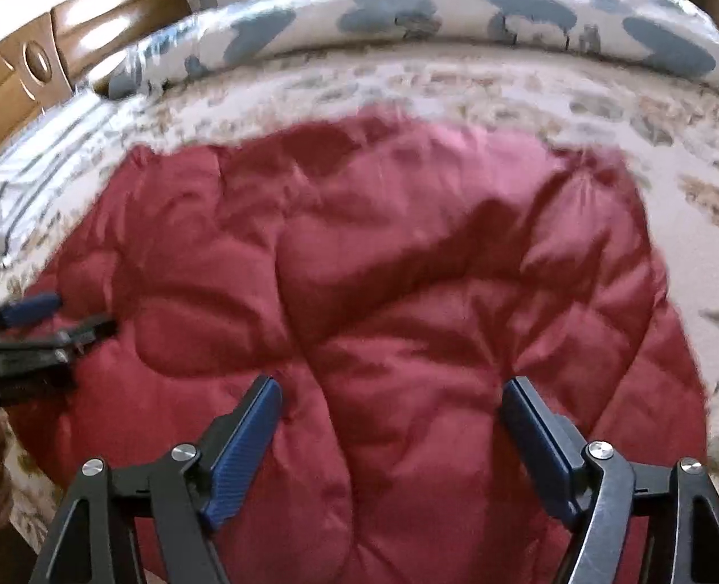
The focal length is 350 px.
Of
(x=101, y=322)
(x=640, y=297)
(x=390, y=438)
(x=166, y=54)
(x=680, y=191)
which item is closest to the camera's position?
(x=390, y=438)

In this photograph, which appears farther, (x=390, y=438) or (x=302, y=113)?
(x=302, y=113)

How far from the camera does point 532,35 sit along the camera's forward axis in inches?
21.61

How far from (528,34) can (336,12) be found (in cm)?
44.5

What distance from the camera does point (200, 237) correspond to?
0.546ft

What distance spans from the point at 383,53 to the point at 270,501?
78.5 centimetres

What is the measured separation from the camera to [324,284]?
13.5 cm

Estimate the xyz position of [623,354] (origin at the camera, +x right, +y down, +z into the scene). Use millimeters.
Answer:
(106, 26, 111)

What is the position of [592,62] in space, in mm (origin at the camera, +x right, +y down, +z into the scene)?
(495, -504, 514)

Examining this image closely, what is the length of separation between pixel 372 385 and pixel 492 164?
4.88 inches

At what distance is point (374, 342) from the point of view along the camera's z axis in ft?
0.39

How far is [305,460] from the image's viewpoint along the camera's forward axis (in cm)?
10.1

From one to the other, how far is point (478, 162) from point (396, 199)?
49 mm

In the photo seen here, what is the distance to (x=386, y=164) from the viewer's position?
174 mm

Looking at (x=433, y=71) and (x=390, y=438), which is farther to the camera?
(x=433, y=71)

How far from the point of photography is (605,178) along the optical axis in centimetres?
17.0

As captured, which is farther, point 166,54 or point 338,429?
point 166,54

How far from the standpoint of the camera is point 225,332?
0.423 ft

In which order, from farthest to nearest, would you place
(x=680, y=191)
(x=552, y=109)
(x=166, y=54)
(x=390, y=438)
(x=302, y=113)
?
1. (x=166, y=54)
2. (x=302, y=113)
3. (x=552, y=109)
4. (x=680, y=191)
5. (x=390, y=438)

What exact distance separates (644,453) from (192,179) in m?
0.30

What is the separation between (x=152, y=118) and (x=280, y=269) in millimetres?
837

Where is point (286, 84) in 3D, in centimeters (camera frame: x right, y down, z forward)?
(-15.1, -40.6, 59.4)

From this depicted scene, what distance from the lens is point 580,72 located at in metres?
0.47
